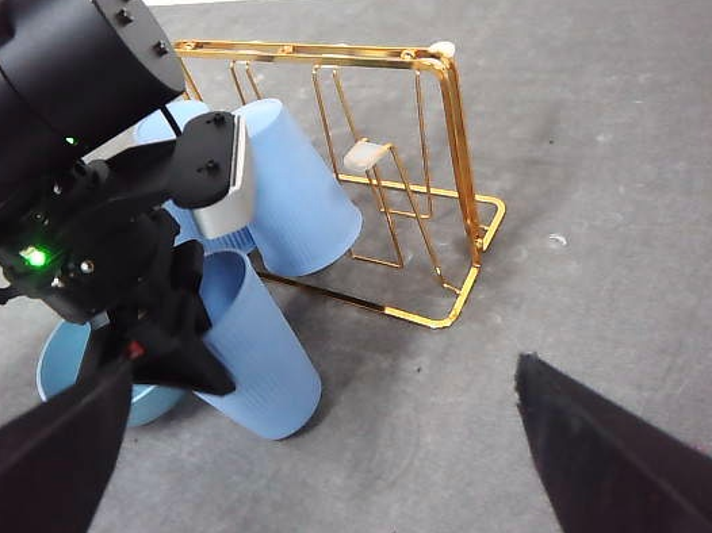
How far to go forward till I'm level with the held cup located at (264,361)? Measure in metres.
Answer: 0.189 metres along the approach axis.
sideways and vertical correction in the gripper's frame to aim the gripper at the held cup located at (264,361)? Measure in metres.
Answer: It's 0.033 metres left and 0.121 metres down.
